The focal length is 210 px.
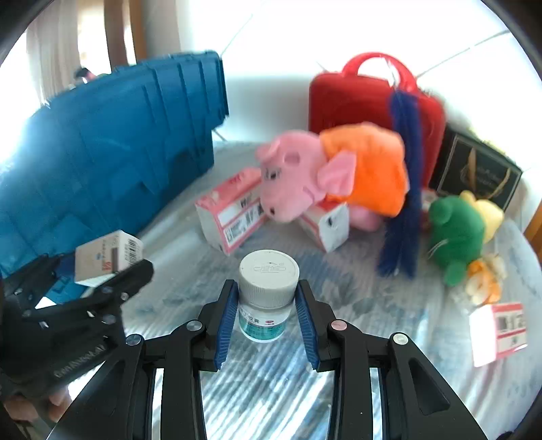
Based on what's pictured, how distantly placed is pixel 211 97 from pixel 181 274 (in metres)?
0.356

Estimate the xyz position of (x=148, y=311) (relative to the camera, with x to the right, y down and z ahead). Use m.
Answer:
(-0.170, 0.116, 0.248)

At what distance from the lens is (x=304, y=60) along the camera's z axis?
41.0 cm

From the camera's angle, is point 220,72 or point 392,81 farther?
point 220,72

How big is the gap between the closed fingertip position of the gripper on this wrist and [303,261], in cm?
17.5

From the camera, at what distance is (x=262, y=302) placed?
107 millimetres

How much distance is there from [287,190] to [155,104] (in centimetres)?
25.8

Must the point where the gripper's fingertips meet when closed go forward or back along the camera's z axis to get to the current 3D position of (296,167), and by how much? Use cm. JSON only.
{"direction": "forward", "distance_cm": 8.0}

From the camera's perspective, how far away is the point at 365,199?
0.215 meters

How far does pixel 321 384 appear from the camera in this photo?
176 millimetres

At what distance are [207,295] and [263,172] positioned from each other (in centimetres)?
17.6

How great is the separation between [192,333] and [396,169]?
24.4 cm

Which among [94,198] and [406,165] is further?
[406,165]

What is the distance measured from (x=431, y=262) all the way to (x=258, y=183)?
1.020 feet

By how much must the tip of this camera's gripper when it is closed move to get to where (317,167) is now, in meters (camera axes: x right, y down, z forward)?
(0.052, -0.103, 0.080)

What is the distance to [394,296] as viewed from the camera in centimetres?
23.9

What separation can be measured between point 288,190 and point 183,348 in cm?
17.7

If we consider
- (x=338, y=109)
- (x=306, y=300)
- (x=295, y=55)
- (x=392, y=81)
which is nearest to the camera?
(x=306, y=300)

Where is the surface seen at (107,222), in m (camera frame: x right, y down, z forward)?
(-0.236, -0.011, 0.243)

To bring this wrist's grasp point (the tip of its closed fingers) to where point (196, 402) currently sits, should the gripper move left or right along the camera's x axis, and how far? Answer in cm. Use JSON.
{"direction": "left", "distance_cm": 2.1}

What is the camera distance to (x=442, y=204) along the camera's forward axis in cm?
22.3

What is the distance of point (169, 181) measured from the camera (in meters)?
0.361

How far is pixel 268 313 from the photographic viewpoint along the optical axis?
0.364 feet

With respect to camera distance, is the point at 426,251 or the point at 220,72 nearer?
the point at 426,251

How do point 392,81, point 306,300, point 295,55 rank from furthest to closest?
point 295,55 → point 392,81 → point 306,300

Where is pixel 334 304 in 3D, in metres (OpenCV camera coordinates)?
(0.086, 0.094, 0.245)

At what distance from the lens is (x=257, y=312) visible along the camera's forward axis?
11.1 centimetres
